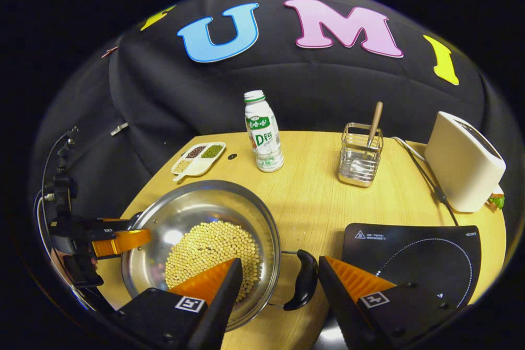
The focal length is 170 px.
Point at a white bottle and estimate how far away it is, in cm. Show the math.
Location: (263, 134)
Edges: (249, 134), (278, 127)
Size in the image = sqrt((278 - 249)^2 + (134 - 127)^2) = 30 px
Physical size ≈ 6.0 cm
Distance from the camera = focal length * physical size / size in the image = 170 * 6.0 / 30 = 34.0 cm
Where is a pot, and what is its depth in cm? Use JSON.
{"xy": [192, 210], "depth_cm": 27.4}
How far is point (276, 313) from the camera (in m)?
0.169
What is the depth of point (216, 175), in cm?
42.4
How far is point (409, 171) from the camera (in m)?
0.319
